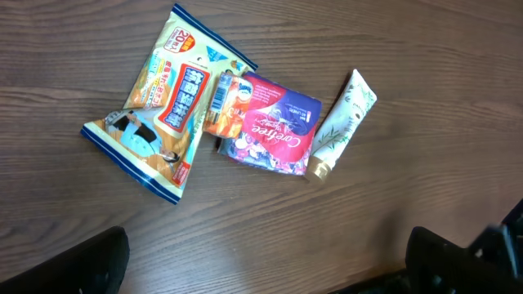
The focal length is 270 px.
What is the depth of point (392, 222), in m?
0.55
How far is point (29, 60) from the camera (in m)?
0.30
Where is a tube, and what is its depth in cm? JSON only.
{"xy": [356, 100], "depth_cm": 46.5}
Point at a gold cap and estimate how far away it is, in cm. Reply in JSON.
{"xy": [319, 168], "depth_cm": 41.7}
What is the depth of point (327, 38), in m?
0.47
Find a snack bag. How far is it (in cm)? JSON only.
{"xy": [148, 134], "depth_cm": 31.9}
